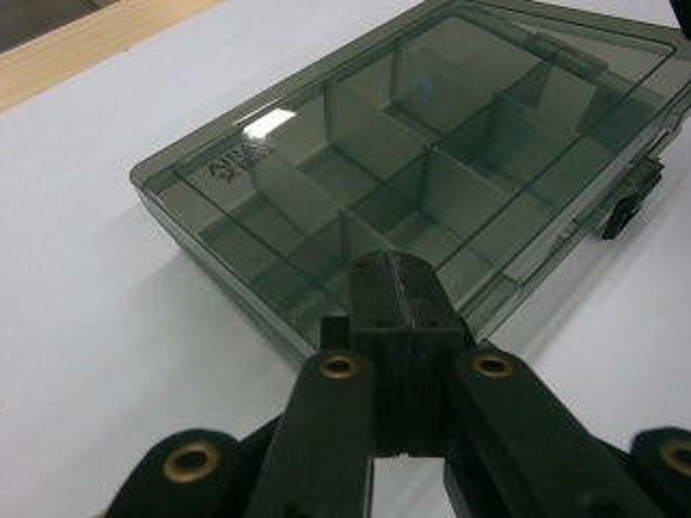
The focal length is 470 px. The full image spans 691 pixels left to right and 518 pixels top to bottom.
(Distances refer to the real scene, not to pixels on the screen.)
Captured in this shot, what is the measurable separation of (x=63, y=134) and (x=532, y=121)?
24.7cm

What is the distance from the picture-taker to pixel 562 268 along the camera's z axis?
0.208 m

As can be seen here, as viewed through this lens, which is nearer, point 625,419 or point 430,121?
point 625,419

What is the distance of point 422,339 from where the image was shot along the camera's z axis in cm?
7.6

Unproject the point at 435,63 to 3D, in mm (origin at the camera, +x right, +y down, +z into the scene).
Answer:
(45, -98, 235)

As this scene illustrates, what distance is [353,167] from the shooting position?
0.229 meters

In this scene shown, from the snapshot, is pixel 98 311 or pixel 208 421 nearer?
pixel 208 421

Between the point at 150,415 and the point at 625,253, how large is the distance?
0.213 meters

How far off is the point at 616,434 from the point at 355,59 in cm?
19.6

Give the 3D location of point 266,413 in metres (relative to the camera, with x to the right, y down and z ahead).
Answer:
(-0.030, 0.058, 0.176)

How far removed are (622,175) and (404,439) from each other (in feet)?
0.529

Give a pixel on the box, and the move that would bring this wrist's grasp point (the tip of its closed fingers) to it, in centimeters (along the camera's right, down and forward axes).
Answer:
(409,162), offset (1.8, -5.0, 9.5)

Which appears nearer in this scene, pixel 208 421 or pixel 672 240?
pixel 208 421

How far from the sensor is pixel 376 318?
80 mm

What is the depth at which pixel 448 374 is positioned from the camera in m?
0.073

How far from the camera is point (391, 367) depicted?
0.256ft

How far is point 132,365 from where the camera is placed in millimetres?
187

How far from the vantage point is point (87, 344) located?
19.2cm
